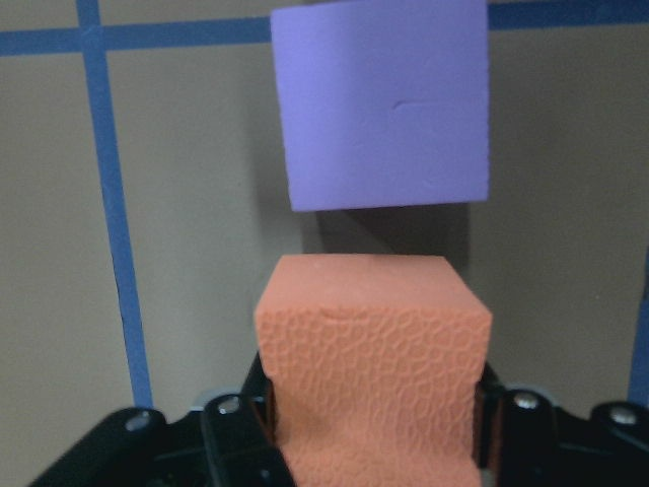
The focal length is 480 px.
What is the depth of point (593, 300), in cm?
21.1
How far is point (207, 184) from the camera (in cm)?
20.8
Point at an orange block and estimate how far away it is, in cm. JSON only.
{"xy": [374, 355], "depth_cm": 12.4}
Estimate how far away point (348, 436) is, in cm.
12.9
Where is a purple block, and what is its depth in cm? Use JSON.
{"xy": [384, 102], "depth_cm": 13.8}
